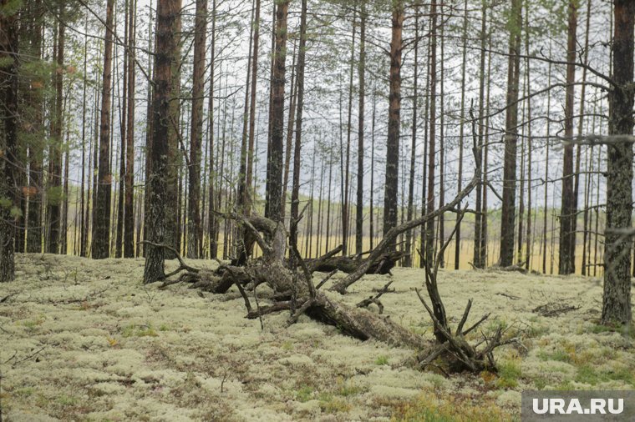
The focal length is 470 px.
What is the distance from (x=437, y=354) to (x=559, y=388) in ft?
4.51

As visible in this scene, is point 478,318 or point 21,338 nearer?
point 21,338

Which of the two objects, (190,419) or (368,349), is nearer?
(190,419)

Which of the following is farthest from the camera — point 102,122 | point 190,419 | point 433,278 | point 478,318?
point 102,122

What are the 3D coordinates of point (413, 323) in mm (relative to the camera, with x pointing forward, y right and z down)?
(7914, 1617, 1899)

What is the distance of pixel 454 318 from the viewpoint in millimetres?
8094

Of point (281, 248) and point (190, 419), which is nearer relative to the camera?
point (190, 419)

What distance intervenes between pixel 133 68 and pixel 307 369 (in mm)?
16823

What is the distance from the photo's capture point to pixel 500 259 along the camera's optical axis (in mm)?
17484

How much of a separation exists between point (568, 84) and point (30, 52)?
45.1 feet

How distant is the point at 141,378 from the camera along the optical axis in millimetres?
5469

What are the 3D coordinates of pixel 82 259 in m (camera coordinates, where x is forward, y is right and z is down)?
(13.91, -6.99, 1.45)

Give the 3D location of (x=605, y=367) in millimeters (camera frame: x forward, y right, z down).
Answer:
(6047, 3717, 2023)

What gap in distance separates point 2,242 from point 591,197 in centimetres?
2639

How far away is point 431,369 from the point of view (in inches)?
230

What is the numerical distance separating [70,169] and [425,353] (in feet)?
73.1

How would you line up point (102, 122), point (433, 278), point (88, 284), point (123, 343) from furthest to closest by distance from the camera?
point (102, 122), point (88, 284), point (123, 343), point (433, 278)

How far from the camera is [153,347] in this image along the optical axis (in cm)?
657

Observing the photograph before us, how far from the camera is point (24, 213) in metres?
15.8

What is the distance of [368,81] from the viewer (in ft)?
69.5

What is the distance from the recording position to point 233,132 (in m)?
25.8

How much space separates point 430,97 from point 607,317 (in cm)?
1334

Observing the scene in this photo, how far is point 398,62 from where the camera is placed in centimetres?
1459
